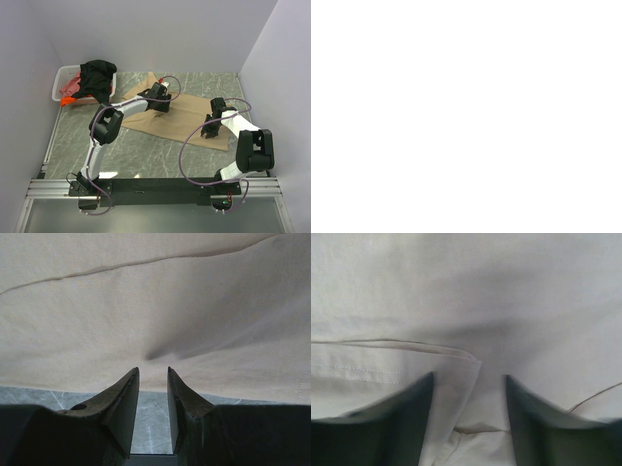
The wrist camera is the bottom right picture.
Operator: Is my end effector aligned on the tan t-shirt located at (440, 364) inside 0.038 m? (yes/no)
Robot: yes
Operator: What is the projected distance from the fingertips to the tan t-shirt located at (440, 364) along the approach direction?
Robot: 1.8 cm in the pointing direction.
